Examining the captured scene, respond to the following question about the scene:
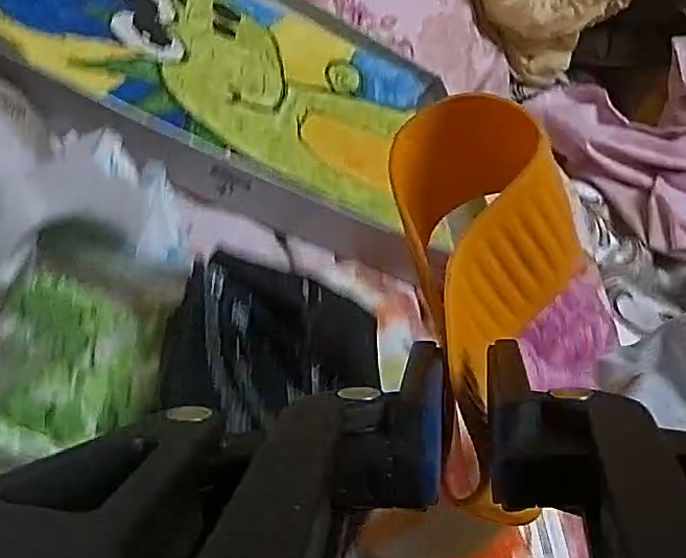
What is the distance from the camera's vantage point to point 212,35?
53.5 centimetres

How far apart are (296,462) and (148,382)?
0.606 ft

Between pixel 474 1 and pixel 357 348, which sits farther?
pixel 474 1

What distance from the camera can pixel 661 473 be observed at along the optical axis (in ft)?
0.263

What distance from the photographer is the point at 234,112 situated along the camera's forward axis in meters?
0.488

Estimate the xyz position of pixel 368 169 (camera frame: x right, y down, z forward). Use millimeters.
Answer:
(17, -75, 536)

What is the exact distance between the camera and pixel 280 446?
0.307 feet

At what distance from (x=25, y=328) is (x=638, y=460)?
213mm

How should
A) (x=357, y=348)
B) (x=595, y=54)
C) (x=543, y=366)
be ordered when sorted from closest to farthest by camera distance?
(x=357, y=348)
(x=543, y=366)
(x=595, y=54)

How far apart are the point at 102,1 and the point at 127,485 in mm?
463

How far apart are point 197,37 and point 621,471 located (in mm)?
496

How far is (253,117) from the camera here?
49.6 cm

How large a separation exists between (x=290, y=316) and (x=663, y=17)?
26.85 inches

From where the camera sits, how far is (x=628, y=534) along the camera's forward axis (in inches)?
2.71

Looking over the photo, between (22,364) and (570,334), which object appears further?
(570,334)

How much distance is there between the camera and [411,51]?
0.697m

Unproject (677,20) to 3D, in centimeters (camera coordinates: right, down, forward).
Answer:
(36.0, -27.8, 76.0)

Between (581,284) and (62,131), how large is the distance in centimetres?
34.3

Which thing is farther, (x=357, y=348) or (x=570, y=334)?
(x=570, y=334)

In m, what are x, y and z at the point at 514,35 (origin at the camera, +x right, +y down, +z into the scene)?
(0.174, -0.250, 0.762)

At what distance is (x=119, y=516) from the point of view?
0.076m

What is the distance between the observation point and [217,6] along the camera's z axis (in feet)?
1.837

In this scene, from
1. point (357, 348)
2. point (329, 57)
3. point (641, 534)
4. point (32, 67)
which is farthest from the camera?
point (329, 57)
